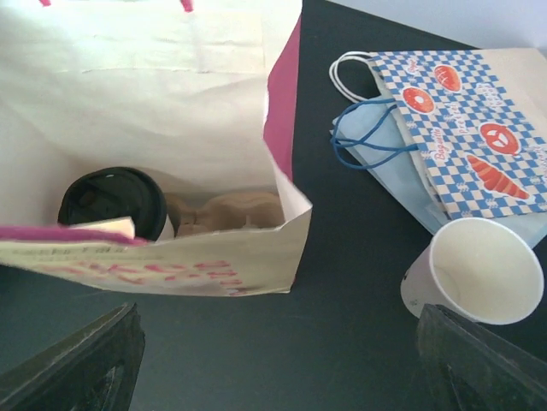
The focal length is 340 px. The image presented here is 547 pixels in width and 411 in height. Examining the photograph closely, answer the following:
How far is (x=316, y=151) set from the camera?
447 millimetres

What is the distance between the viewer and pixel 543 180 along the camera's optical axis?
0.38m

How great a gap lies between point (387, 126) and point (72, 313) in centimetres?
43.3

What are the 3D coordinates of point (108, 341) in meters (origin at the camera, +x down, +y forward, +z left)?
(0.031, 0.077, 0.037)

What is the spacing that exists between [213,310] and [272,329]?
6.6 cm

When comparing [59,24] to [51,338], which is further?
[51,338]

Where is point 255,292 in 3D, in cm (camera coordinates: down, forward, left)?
(8.8, 34.4, 1.4)

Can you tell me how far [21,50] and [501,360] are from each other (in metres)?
0.27

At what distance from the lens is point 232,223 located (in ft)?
1.21

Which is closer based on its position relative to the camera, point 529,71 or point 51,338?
point 51,338

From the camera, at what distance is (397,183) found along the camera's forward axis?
0.41 m

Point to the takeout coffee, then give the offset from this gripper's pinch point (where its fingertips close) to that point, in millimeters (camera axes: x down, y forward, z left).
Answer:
(474, 270), offset (29, 228, -197)

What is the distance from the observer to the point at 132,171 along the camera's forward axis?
29.2 centimetres

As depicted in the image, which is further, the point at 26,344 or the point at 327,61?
the point at 327,61

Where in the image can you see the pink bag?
(214,258)

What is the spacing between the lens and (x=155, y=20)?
7.16 inches

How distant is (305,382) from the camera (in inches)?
12.94

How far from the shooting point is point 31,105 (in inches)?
9.34

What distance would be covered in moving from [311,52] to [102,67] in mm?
394
